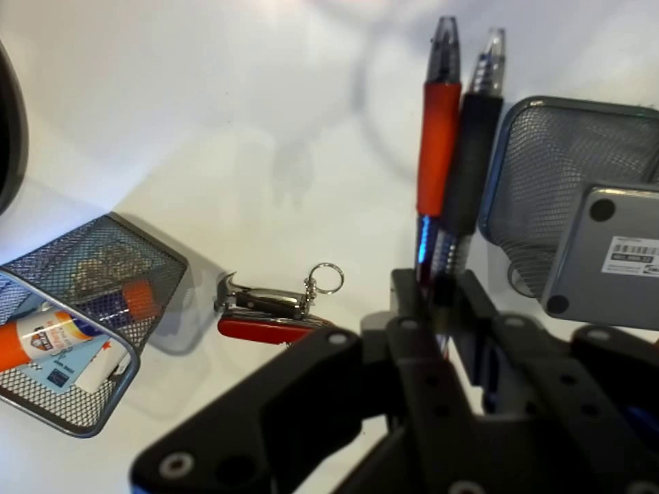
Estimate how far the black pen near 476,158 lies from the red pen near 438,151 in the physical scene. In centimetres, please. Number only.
1.1
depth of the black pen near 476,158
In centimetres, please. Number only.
14.5
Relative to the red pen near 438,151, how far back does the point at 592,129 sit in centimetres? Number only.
15.1
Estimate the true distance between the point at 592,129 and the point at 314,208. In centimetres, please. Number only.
18.0
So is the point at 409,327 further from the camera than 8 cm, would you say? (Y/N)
Y.
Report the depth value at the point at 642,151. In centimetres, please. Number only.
29.5
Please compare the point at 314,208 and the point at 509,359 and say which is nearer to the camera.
point at 509,359
